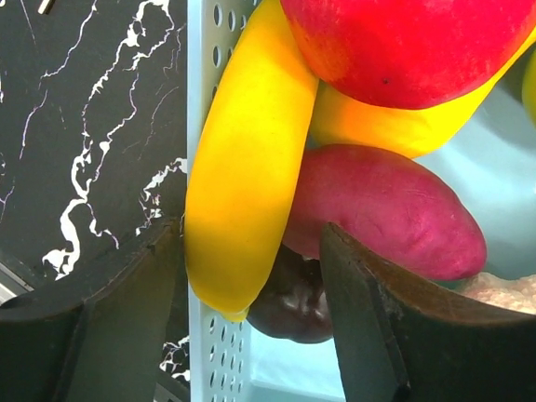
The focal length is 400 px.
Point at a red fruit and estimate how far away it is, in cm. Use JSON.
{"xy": [412, 24], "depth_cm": 9.7}
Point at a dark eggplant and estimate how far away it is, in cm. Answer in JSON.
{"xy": [288, 311], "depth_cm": 18.5}
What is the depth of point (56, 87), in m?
0.25
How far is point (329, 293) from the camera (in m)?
0.13
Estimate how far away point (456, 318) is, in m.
0.06
